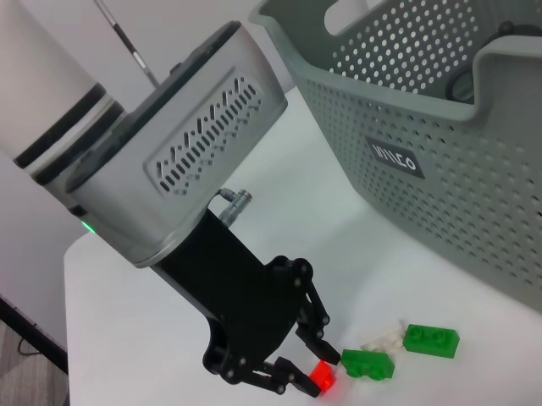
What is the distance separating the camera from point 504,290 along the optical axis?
325mm

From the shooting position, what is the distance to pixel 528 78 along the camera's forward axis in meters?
0.183

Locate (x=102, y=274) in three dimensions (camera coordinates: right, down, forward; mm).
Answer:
(-213, 84, 632)

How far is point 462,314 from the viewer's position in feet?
1.118

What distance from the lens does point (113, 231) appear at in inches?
8.80

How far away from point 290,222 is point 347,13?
1.373ft

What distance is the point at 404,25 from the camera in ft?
1.587

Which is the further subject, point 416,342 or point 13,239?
point 13,239

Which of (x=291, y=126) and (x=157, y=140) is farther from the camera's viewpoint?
(x=291, y=126)

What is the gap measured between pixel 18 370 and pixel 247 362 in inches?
82.16

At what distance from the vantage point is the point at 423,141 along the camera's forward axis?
0.279 meters

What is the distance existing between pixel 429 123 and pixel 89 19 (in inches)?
21.66

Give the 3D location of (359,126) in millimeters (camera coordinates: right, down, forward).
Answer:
(56, -53, 343)

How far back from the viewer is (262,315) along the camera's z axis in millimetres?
286

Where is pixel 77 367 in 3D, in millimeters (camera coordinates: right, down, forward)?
(-196, 160, 513)

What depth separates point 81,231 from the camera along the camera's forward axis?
0.788 m

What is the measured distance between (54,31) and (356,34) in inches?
15.98

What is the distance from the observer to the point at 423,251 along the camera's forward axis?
39.9 cm

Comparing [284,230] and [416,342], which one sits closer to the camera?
[416,342]

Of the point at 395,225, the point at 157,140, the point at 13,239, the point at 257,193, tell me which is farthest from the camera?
the point at 13,239

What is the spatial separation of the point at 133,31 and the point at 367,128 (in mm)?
472

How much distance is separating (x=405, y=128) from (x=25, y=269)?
0.688m

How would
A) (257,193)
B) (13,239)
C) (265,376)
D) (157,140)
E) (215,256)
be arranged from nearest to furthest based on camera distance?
1. (157,140)
2. (215,256)
3. (265,376)
4. (257,193)
5. (13,239)
